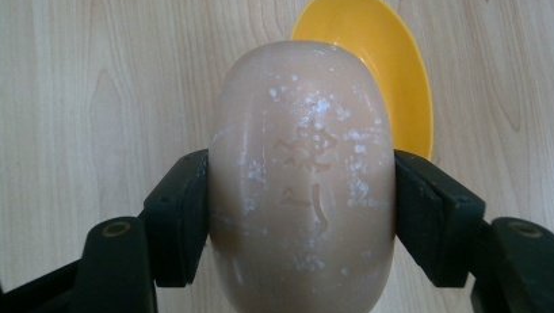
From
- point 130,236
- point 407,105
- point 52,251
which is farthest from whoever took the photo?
point 52,251

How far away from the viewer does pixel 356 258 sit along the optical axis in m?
0.08

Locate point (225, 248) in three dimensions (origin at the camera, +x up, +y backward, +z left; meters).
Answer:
(-0.025, -0.082, 0.014)

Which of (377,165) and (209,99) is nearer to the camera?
(377,165)

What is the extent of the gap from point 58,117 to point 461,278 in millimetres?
245

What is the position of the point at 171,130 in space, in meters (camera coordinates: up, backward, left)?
(0.018, -0.204, 0.073)

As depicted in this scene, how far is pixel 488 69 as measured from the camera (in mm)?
213

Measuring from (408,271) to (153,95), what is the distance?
213mm

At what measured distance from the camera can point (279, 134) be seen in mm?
77

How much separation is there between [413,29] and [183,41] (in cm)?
16.8

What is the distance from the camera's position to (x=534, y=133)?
20.8cm

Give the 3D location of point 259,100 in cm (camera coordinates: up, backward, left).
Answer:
(1.5, -7.9, 0.5)

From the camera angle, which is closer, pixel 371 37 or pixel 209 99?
pixel 371 37

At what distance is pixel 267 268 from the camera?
76 mm

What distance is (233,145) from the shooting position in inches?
3.14

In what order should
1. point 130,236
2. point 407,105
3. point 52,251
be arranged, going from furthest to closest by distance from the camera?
point 52,251, point 407,105, point 130,236

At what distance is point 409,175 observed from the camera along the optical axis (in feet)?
0.27

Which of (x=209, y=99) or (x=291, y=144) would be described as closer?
(x=291, y=144)

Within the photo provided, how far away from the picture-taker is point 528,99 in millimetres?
211

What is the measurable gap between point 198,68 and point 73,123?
95 millimetres

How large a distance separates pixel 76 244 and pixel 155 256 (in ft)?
0.56

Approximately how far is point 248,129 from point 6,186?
0.713 ft

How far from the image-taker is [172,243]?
68 mm
